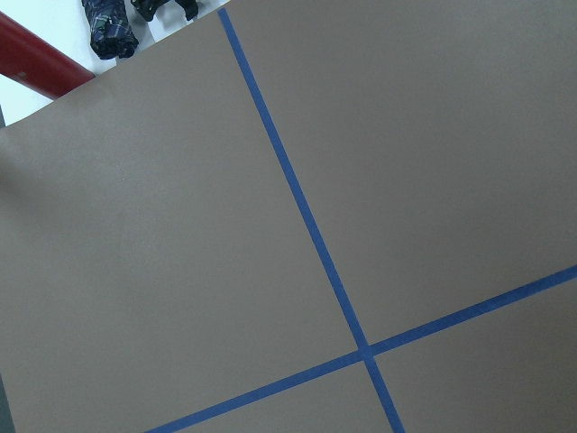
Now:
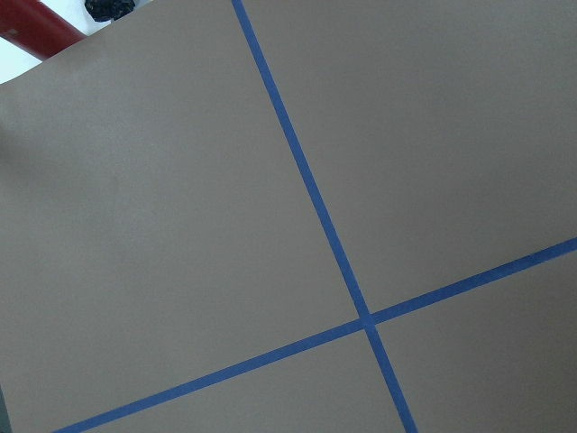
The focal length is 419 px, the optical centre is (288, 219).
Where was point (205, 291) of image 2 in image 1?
[208, 324]
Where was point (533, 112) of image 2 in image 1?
[522, 146]
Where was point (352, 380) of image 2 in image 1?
[353, 410]
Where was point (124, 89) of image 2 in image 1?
[129, 128]
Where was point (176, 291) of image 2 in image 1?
[181, 324]
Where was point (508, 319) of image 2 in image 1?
[504, 350]
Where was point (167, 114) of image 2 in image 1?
[170, 151]
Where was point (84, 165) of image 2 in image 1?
[91, 202]
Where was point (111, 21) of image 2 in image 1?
[116, 59]
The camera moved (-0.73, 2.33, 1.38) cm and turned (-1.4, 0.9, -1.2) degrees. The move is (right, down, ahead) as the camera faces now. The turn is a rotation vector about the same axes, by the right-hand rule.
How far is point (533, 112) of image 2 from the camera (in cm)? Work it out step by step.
In image 1: (522, 146)
Lens distortion: small
With the camera's turn undone = (522, 146) rotated by (1.4, -0.9, 1.2) degrees = (516, 141)
Shift in y = 141 − 112 = 29 px
Pixels from centre = 141 − 219 = -78 px
Depth = (focal length × move down − pixels from centre × move ahead) / shift = (419 × 2.33 − (-78) × 1.38) / 29 = (976.27 − (-107.64)) / 29 = 1083.91 / 29 = 37.4 cm
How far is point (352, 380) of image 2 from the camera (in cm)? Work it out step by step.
In image 1: (353, 410)
Lens distortion: small
With the camera's turn undone = (353, 410) rotated by (1.4, -0.9, 1.2) degrees = (342, 399)
Shift in y = 399 − 380 = 19 px
Pixels from centre = 399 − 219 = 180 px
Depth = (focal length × move down − pixels from centre × move ahead) / shift = (419 × 2.33 − 180 × 1.38) / 19 = (976.27 − 248.4) / 19 = 727.87 / 19 = 38.3 cm
